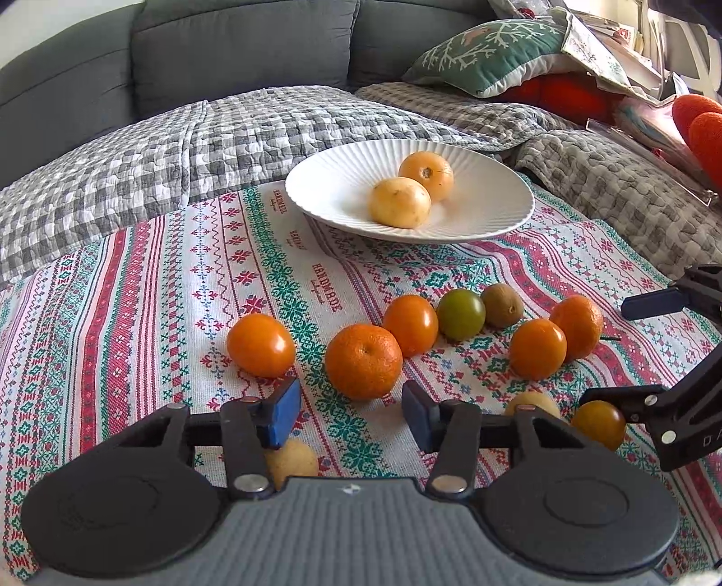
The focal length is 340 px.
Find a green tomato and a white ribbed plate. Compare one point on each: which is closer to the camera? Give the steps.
Green tomato: pixel (460, 314), depth ≈ 18.3 cm
White ribbed plate: pixel (497, 212), depth ≈ 25.3 cm
Compare the depths: 18.3 < 25.3
Closer to the camera: green tomato
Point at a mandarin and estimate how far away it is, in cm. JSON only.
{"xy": [363, 362], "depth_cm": 15.0}
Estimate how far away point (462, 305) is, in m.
0.184
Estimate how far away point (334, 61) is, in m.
0.681
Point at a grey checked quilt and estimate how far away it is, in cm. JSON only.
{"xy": [158, 149], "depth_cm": 31.5}
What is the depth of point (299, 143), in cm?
34.5
